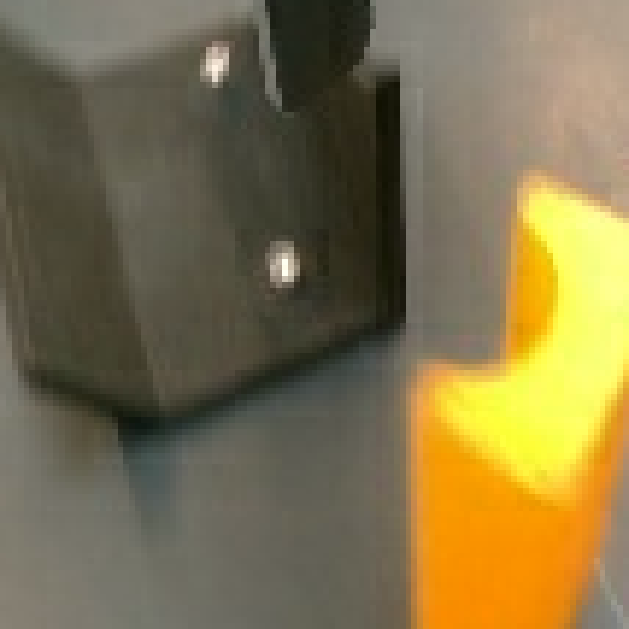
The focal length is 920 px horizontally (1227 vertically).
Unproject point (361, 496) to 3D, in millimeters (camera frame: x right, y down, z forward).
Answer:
(14, 39, 259)

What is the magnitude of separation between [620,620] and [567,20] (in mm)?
187

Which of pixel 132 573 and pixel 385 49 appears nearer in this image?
pixel 132 573

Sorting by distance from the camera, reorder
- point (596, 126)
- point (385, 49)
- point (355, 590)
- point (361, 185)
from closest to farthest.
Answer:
point (355, 590), point (361, 185), point (596, 126), point (385, 49)

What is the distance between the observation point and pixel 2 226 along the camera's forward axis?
0.888ft

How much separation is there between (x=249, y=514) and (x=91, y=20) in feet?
0.588

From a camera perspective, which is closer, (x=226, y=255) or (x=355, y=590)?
(x=355, y=590)

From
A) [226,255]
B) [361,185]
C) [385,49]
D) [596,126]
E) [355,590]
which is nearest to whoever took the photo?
[355,590]

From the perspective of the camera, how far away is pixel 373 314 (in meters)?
0.281

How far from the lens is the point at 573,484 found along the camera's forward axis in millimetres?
143

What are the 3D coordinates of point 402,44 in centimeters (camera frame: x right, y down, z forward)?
(3.4, -7.6, 35.0)

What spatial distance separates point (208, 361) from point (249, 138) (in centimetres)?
7.0

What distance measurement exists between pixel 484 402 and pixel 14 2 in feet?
0.942

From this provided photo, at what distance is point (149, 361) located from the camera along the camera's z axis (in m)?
0.281

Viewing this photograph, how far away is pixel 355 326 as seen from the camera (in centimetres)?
28.0

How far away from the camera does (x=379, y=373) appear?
278 mm

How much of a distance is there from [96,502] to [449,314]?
112 mm

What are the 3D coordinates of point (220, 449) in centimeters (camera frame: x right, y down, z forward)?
(-2.6, 3.0, 27.2)

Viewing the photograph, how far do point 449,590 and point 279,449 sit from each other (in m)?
0.097

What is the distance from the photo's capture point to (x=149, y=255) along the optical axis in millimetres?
301

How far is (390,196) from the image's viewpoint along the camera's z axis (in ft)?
0.828

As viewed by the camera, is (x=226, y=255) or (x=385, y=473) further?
(x=226, y=255)

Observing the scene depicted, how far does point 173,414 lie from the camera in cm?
27.2
